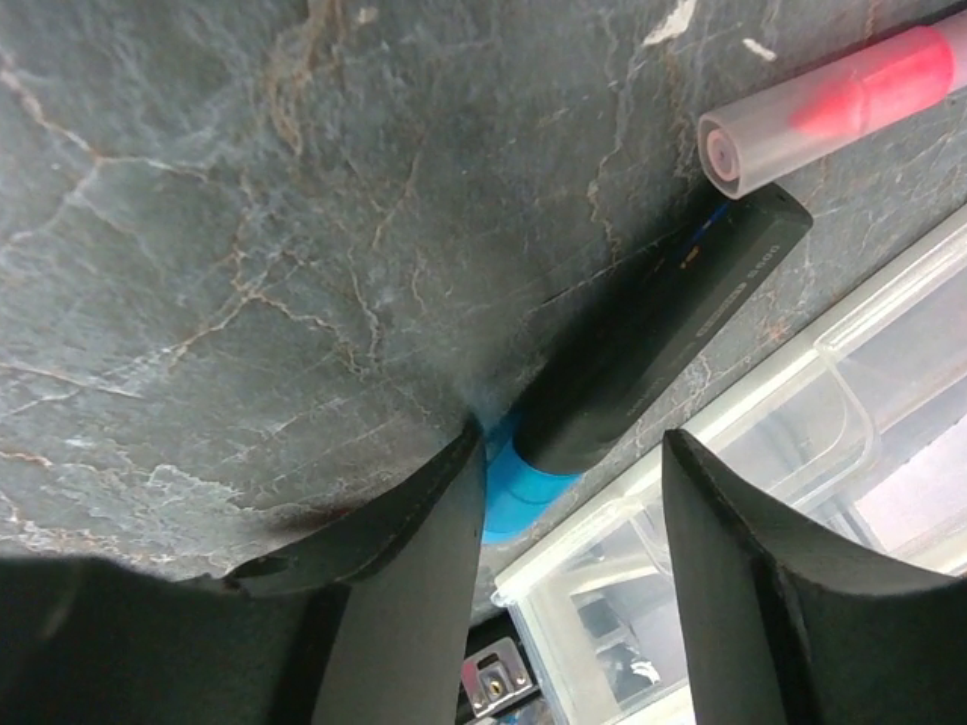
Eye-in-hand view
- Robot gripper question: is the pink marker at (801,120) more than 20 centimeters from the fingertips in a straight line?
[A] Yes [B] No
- B
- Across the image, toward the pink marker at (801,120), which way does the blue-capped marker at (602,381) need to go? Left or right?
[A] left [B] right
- B
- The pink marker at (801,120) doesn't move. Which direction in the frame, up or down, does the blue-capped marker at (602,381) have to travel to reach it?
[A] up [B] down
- A
